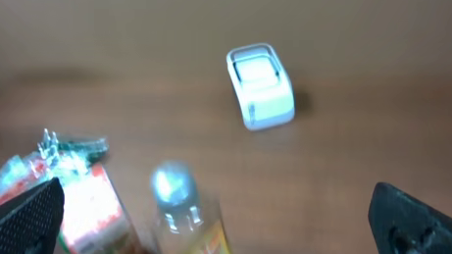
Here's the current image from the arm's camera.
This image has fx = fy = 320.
> Say whether the bottle seen at (187, 229) is less than 6.6 cm from the pincer tips.
No
